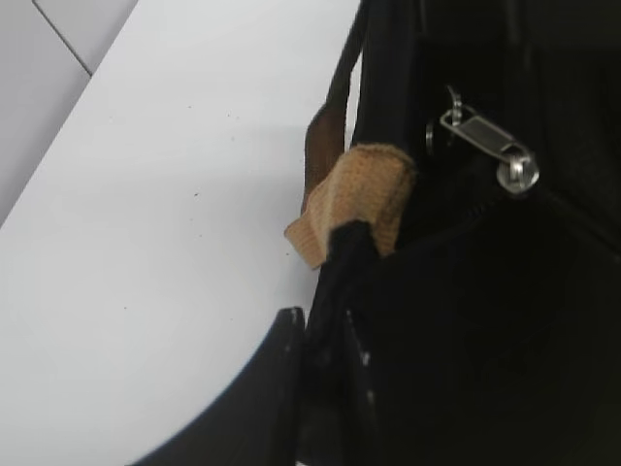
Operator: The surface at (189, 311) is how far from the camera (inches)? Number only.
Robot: 13.6
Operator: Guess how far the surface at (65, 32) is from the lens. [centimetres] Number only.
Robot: 55.0
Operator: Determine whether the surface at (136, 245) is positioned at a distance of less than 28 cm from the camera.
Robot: no
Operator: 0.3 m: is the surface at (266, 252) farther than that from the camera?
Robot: yes
